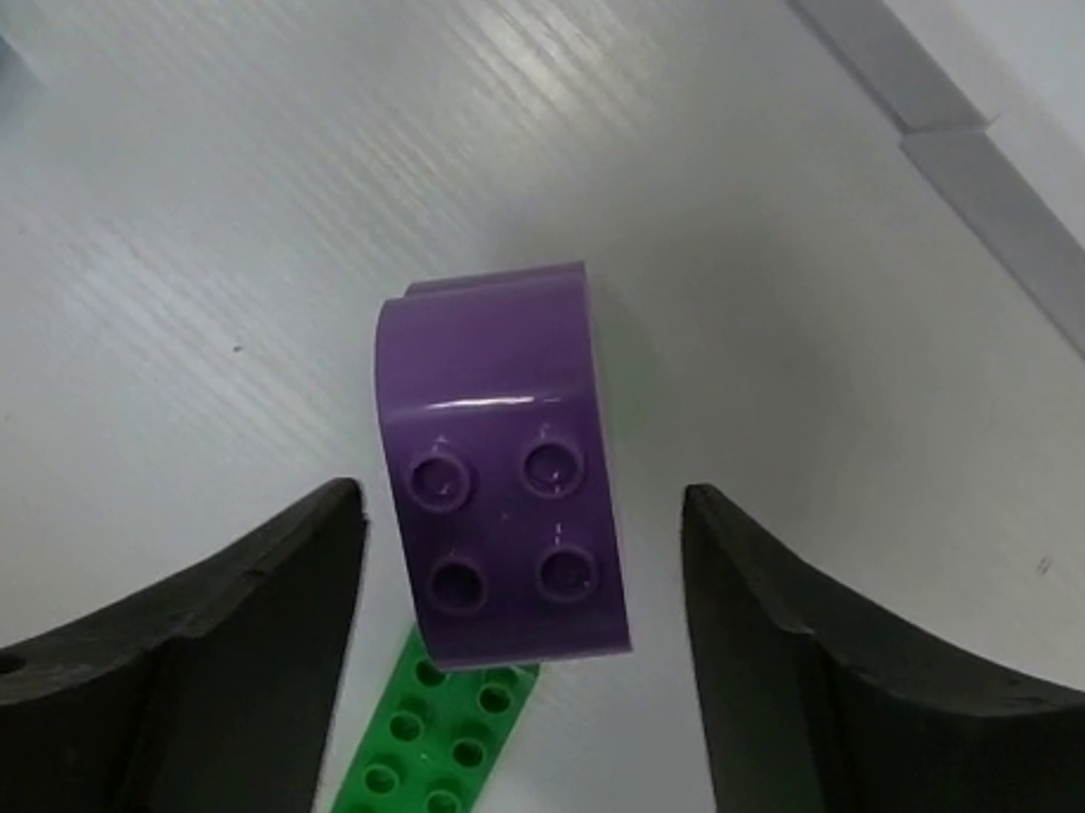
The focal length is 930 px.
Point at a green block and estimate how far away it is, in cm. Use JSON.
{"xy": [443, 724], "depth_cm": 21.8}
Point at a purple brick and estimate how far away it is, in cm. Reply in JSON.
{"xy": [490, 414], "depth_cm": 12.9}
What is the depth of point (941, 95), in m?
0.186
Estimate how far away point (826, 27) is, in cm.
18.5
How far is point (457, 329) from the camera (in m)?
0.135
